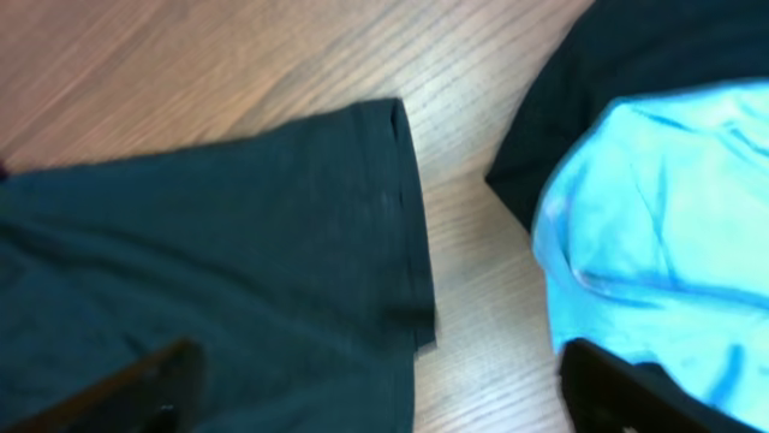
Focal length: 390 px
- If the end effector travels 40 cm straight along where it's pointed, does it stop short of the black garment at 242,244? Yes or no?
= No
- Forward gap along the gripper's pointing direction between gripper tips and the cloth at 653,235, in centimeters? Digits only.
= 14.9
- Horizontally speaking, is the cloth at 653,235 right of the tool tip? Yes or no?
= Yes
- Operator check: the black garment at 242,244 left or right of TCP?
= left
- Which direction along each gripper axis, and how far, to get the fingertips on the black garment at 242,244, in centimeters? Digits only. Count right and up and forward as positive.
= [-11.7, -8.6, 21.3]
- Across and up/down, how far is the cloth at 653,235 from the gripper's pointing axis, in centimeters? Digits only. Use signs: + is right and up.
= [17.3, -4.3]
